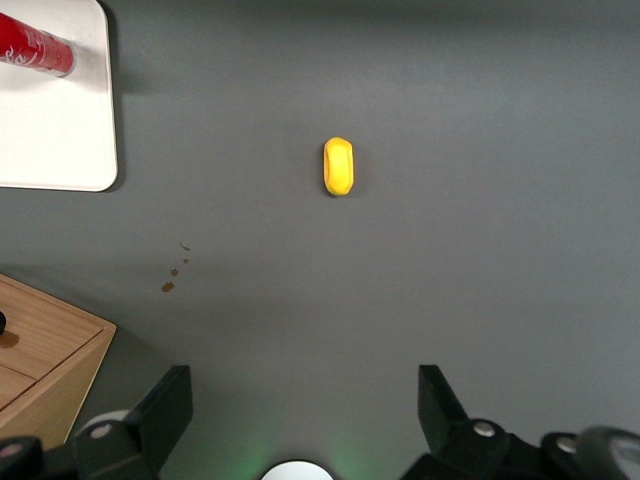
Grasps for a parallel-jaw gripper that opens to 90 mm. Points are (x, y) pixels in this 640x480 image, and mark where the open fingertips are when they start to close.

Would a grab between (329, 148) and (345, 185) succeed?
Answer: No

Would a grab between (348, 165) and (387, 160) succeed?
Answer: No

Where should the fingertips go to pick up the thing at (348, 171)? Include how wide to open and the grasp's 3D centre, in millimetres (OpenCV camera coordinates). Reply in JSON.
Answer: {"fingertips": [[317, 167], [357, 166]], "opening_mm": 59, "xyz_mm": [19, -108, 570]}

